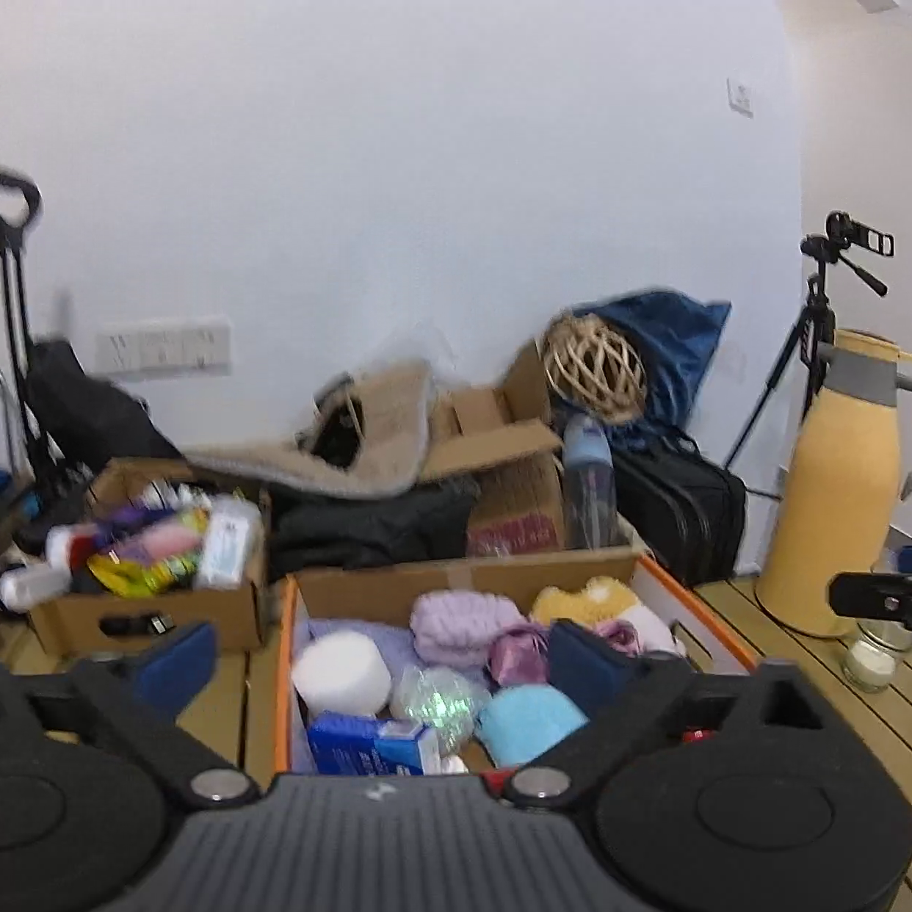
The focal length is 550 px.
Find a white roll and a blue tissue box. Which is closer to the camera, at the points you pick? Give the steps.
White roll: pixel (338, 674), depth ≈ 32.3 cm
Blue tissue box: pixel (346, 744), depth ≈ 28.2 cm
Depths: 28.2 < 32.3
Closer: blue tissue box
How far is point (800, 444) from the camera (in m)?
0.433
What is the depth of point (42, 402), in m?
0.677
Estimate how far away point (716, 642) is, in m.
0.350
